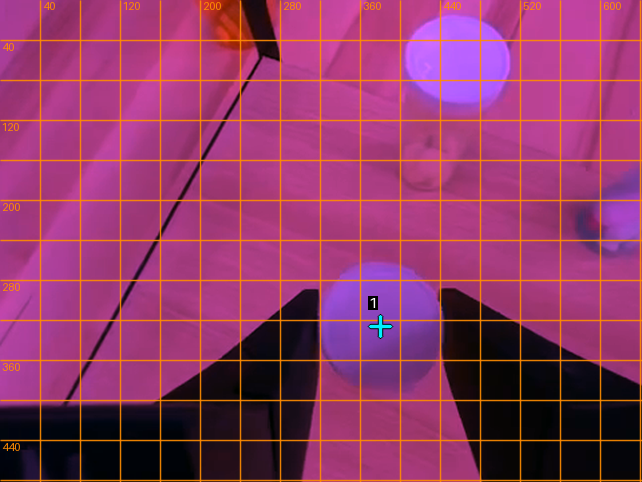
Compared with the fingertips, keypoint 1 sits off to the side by 3 millimeters to the left.
